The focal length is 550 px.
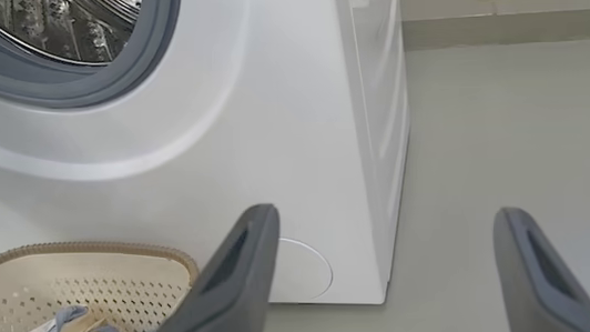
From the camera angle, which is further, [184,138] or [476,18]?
[476,18]

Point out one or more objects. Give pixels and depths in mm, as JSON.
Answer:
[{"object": "basket", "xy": [26, 279], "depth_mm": 668}]

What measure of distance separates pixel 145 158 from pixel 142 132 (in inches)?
1.10

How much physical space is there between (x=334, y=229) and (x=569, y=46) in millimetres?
796

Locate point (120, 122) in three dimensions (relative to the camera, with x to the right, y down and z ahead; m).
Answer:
(-0.171, -0.043, 0.568)

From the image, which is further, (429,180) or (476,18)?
(476,18)

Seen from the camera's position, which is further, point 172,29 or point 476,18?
point 476,18

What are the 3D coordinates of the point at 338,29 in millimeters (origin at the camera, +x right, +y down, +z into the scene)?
(34, -108, 430)

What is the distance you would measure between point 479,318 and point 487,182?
0.784ft

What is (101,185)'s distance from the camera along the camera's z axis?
602mm

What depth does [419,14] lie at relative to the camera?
1.143m

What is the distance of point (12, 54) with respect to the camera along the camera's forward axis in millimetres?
604

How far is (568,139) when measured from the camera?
824 millimetres

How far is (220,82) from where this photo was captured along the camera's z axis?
0.503m

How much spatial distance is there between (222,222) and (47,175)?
19.1 cm

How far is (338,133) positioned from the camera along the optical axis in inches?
19.33

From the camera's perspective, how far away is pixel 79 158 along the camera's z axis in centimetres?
60.6

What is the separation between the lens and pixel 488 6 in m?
1.126
